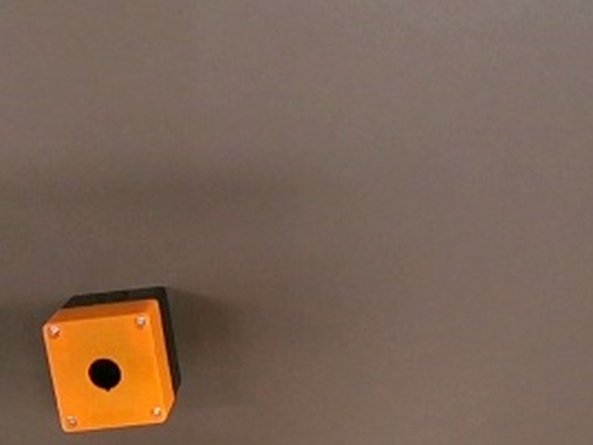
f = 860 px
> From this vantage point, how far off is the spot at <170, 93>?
0.588 m.
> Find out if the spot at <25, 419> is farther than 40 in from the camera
No.
